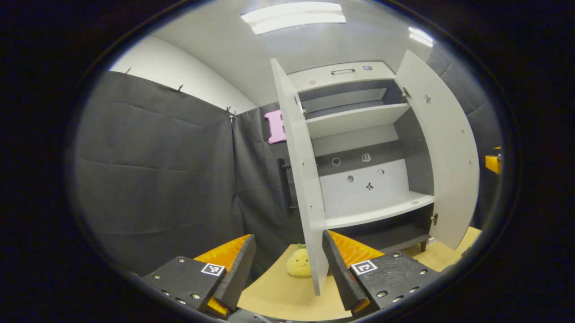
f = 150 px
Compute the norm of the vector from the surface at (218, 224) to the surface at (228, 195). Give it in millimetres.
263
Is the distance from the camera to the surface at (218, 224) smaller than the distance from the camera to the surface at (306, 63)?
yes
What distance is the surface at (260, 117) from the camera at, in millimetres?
1159
